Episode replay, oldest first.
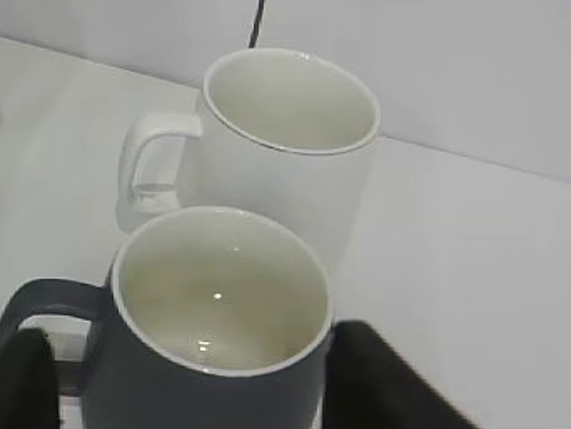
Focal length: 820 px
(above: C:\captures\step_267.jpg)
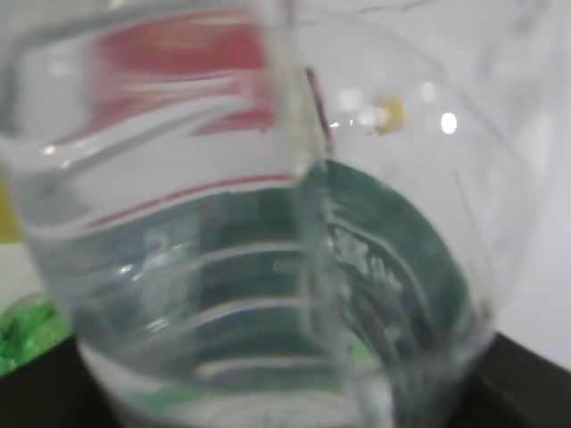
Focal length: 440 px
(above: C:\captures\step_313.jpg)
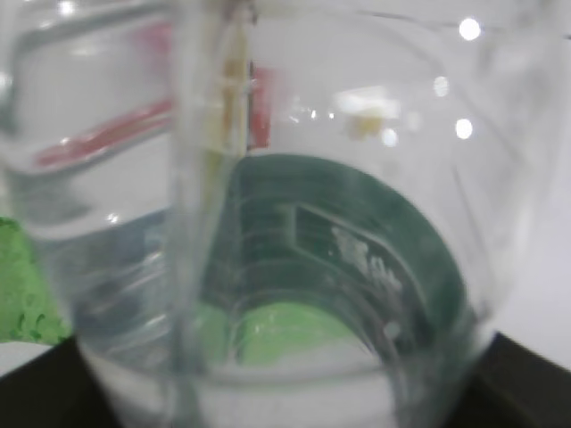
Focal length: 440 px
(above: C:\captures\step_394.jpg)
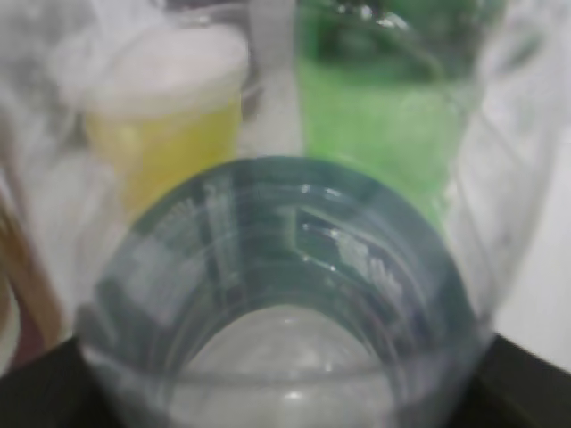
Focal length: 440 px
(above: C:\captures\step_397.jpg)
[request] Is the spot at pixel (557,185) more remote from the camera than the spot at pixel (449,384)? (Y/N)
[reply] Y.
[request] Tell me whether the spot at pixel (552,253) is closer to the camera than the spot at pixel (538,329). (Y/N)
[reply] N.
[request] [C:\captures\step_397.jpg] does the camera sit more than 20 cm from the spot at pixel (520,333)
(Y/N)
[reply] N.
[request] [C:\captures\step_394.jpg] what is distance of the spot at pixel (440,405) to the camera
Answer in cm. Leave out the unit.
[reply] 7.0
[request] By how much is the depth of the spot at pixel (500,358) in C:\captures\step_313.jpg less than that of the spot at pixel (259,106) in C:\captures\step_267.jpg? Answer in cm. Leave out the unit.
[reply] 30.5
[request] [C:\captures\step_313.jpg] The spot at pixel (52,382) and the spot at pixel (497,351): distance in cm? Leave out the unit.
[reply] 7.1
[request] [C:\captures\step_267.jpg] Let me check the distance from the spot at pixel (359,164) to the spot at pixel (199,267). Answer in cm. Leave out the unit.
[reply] 8.4
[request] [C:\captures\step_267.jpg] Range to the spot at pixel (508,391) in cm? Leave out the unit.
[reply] 36.2
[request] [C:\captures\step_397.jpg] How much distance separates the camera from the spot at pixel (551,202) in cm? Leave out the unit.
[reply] 19.0
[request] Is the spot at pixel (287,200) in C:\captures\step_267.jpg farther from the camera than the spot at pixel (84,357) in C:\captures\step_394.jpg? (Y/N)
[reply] Y.
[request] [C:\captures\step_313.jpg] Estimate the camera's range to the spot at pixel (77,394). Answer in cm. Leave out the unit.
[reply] 6.3
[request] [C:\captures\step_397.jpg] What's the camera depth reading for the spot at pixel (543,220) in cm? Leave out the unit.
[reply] 18.1
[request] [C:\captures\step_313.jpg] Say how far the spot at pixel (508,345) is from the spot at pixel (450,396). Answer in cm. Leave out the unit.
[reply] 1.7
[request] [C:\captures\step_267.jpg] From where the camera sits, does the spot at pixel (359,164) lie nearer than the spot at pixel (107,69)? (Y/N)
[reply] Y.
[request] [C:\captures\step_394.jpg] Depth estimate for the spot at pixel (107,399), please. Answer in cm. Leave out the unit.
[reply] 6.5
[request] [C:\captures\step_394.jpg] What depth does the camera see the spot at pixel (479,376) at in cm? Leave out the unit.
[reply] 6.5
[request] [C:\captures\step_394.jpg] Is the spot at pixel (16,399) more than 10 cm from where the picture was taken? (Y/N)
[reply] N.
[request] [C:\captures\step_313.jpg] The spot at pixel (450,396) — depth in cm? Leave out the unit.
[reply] 6.6
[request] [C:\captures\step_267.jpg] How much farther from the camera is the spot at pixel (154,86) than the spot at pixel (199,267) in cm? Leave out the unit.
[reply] 18.1
